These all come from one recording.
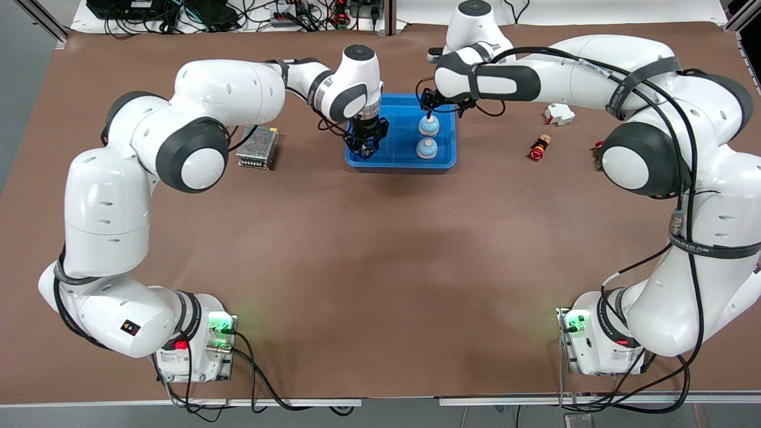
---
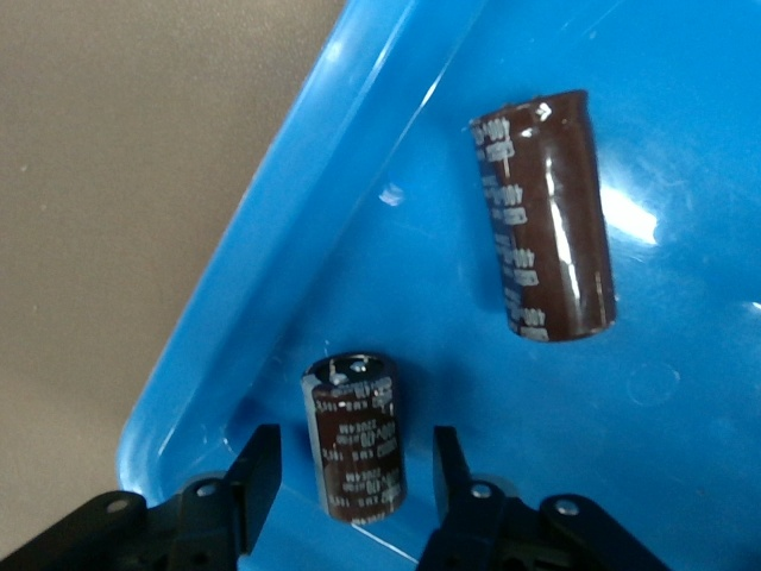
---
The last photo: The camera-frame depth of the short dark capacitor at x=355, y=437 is 0.132 m.
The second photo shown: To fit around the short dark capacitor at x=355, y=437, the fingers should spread 0.026 m.
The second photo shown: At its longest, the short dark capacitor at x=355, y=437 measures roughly 0.051 m.
